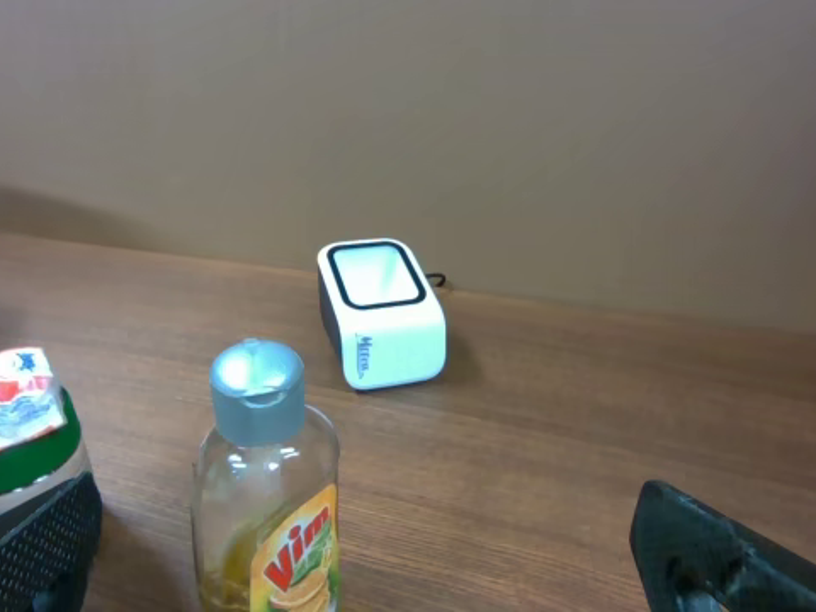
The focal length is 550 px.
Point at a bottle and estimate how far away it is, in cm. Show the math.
Position in the image: (264, 493)
Edge pixels: (194, 475), (335, 475)
Size in pixels = 335 - 194 = 141 px
Real size ~ 5.1 cm
Depth = focal length * real size / size in pixels = 550 * 5.1 / 141 = 19.9 cm
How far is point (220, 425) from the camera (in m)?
0.183
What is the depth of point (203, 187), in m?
0.676
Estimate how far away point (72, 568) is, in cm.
8.6
